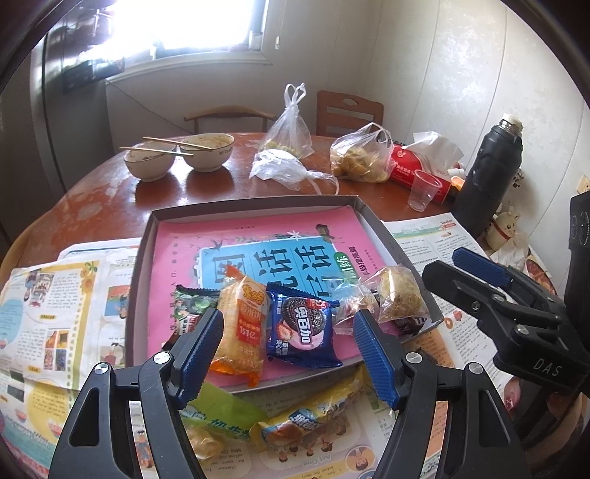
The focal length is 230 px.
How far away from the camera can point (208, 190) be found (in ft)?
1.272

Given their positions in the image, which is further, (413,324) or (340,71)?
(340,71)

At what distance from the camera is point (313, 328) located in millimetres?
190

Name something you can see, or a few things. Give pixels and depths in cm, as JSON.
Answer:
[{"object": "tray", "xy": [145, 264], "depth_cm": 22.2}]

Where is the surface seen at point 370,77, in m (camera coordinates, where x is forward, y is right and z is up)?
(1.021, 0.483, 1.057)

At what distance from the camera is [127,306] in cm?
16.8

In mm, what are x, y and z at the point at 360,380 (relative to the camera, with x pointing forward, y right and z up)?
(169, 61, -111)

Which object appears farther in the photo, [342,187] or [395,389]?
[342,187]

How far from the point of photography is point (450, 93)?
0.646 m

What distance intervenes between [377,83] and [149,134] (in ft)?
4.422

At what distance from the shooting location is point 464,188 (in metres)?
0.394

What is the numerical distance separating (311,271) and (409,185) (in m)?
0.402

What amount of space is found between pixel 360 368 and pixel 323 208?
243 millimetres

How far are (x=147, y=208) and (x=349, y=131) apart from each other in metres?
1.253

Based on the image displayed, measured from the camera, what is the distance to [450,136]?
2.438ft

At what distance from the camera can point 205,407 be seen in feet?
0.397

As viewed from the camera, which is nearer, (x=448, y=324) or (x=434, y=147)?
(x=448, y=324)

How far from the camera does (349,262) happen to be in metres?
0.288
